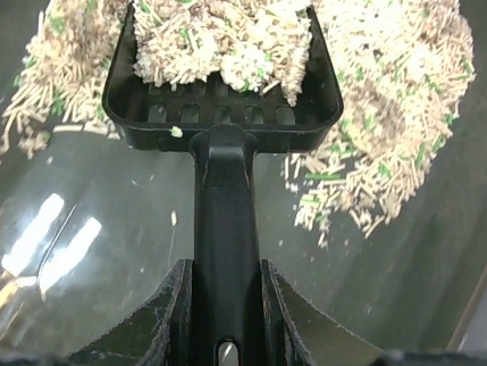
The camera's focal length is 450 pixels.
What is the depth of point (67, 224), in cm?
22.0
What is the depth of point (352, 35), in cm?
25.6
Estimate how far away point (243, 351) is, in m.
0.12
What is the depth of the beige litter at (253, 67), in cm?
25.3
